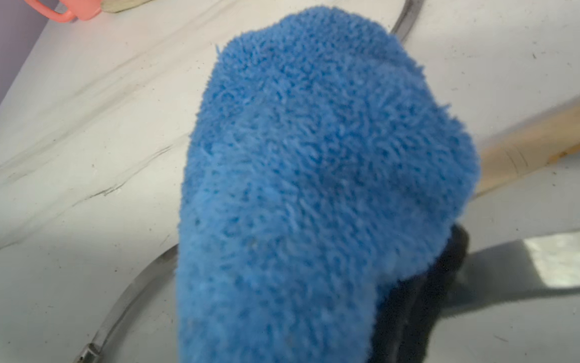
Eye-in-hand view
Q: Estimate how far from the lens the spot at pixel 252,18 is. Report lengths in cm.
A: Somewhere near 37.9 centimetres.
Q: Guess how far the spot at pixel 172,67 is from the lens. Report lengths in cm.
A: Depth: 40.4 centimetres.
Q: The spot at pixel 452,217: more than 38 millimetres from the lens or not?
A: yes
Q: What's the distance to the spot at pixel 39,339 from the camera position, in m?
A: Estimated at 0.329 metres.
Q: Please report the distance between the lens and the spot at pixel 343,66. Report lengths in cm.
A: Roughly 7.3 centimetres from the viewpoint.
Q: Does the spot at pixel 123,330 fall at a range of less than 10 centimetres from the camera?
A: no
